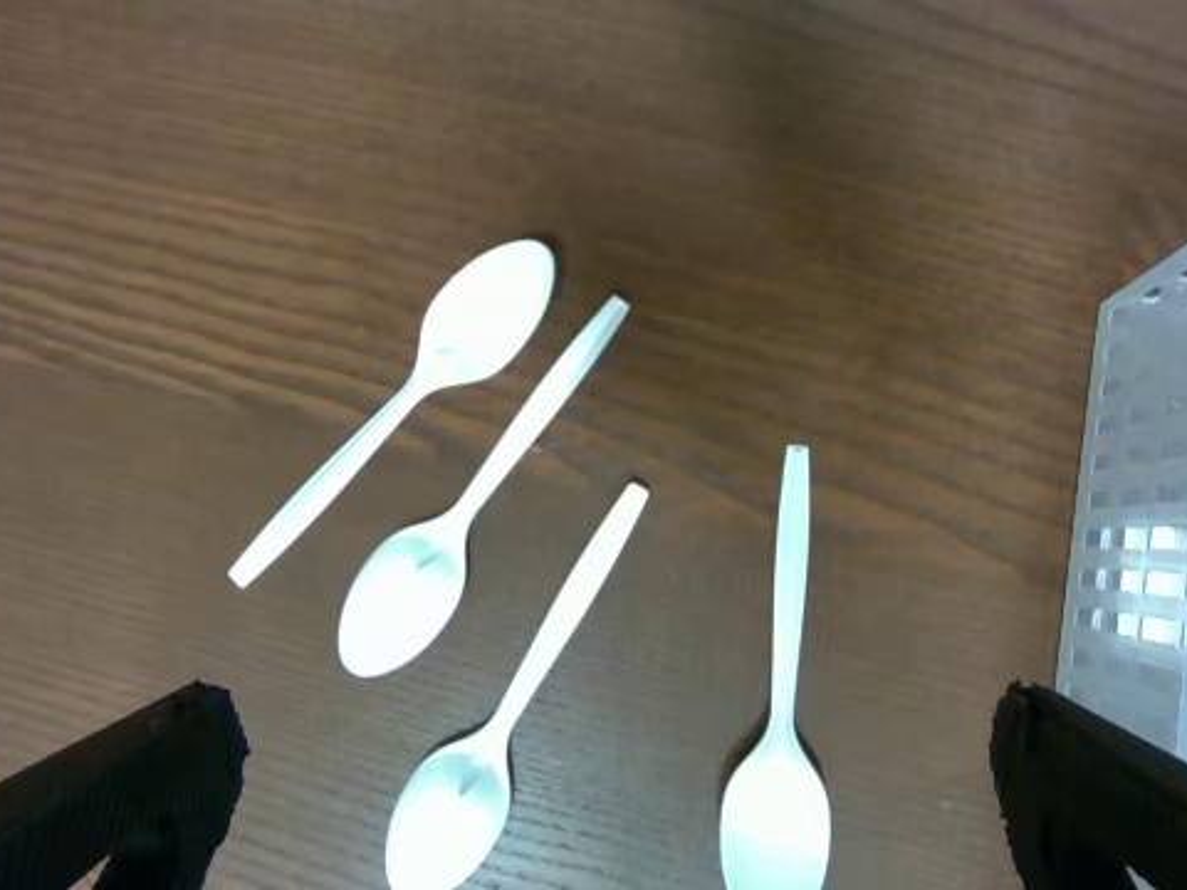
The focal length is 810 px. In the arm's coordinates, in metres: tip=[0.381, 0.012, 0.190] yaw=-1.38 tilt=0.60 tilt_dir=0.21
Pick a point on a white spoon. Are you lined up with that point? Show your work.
White spoon: pixel (775, 802)
Where the gripper would land if lowered vertically: (609, 616)
Offset right in the image: about 0.059 m
Offset up in the image: about -0.063 m
Image right, in the arm's axes = (cos(yaw), sin(yaw)) = (cos(-1.38), sin(-1.38)) = (0.190, -0.982)
Image up, in the arm's axes = (-sin(yaw), cos(yaw)) = (0.982, 0.190)
Move = offset right * image right + offset up * image up = 0.059 * (0.190, -0.982) + (-0.063) * (0.982, 0.190) = (-0.051, -0.070) m
Target = tip + move = (0.381, 0.012) + (-0.051, -0.070) = (0.330, -0.058) m
Distance to move = sqrt((-0.051)^2 + (-0.070)^2) = 0.087 m
Lined up (within 0.02 m)? 0.087 >= 0.02, so no
